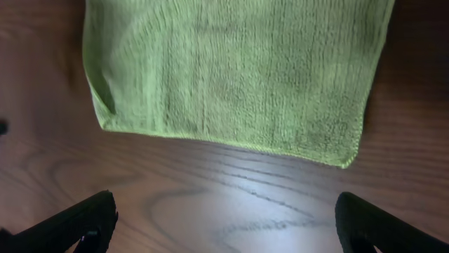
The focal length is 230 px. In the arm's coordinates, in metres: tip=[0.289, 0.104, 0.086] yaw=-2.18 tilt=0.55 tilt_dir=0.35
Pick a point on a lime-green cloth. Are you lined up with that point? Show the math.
Lime-green cloth: pixel (242, 73)
Where the gripper would land: (278, 156)
Gap right in the image ≈ -0.032 m
Gap up in the image ≈ 0.065 m
Image right, in the arm's axes = (cos(yaw), sin(yaw)) = (cos(-2.18), sin(-2.18)) = (-0.572, -0.820)
Image up, in the arm's axes = (-sin(yaw), cos(yaw)) = (0.820, -0.572)
Move = gap right · image right + gap up · image up = -0.032 · (-0.572, -0.820) + 0.065 · (0.820, -0.572) = (0.072, -0.011) m
Goal = tip + move = (0.289, 0.104) + (0.072, -0.011) = (0.361, 0.093) m
Distance to move = √(0.072² + (-0.011)²) = 0.073 m
Lined up (within 0.02 m)? 0.073 ≥ 0.02, so no
